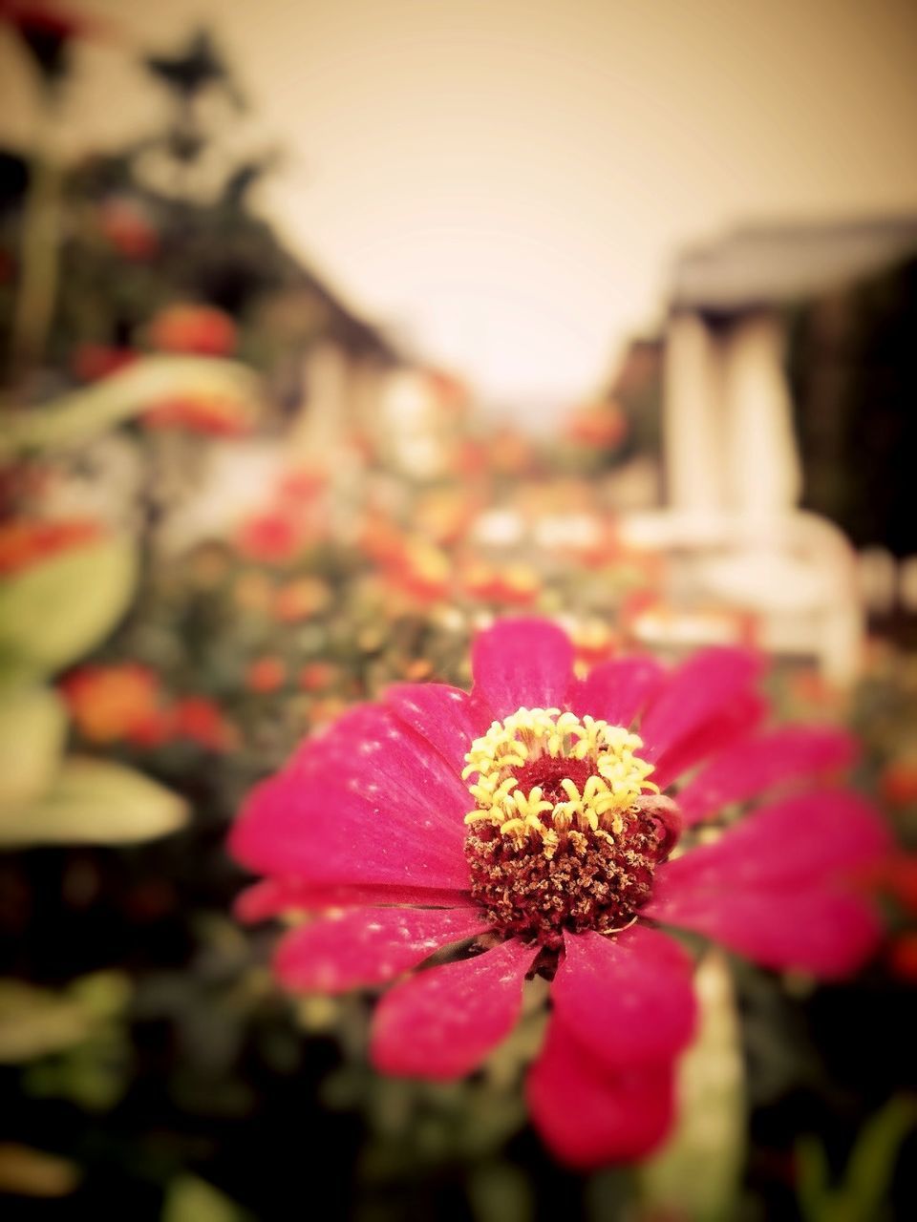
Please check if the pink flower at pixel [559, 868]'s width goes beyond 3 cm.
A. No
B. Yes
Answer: B. Yes
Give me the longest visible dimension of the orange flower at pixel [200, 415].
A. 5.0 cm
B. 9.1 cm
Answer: A. 5.0 cm
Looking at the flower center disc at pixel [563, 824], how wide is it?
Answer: 2.1 cm
